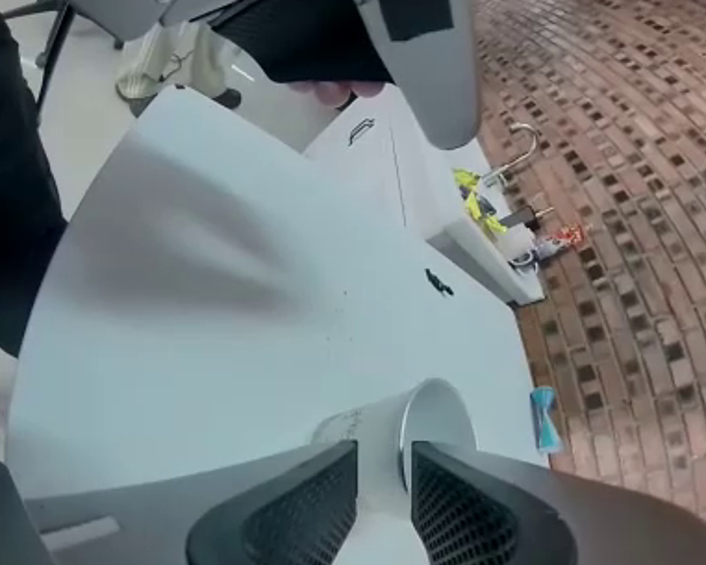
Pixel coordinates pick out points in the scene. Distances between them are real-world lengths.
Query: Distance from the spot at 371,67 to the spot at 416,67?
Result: 29mm
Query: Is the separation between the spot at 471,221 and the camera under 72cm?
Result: yes
